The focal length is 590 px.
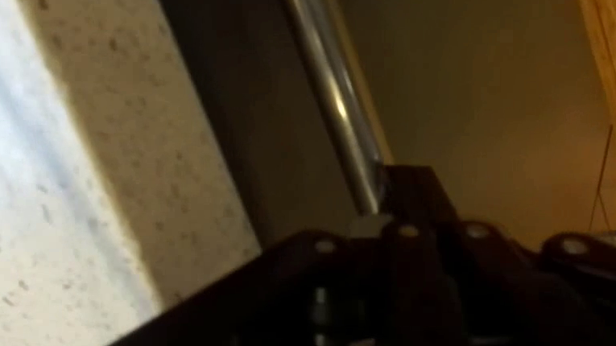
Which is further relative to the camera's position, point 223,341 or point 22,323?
point 22,323

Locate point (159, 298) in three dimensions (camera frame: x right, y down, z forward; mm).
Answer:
(-32, 27, 129)

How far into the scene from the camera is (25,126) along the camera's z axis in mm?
125

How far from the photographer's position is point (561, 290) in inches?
4.00

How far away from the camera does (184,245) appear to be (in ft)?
0.444

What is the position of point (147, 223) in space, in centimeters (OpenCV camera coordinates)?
(-3.5, 1.1, 12.7)

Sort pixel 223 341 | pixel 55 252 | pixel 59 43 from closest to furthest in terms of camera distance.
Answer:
pixel 223 341 → pixel 59 43 → pixel 55 252

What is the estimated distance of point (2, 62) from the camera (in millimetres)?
119

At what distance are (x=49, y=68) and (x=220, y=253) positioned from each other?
5.8 cm

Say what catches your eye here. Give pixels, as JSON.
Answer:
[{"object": "handle", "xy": [312, 30]}]

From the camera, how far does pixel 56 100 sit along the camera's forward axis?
0.380 ft

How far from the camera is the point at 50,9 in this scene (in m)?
0.114

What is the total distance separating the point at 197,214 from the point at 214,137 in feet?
0.100

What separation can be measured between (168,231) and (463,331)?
0.069m

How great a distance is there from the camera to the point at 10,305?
160mm

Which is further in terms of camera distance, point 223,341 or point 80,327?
point 80,327

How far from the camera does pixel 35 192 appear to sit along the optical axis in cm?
13.4
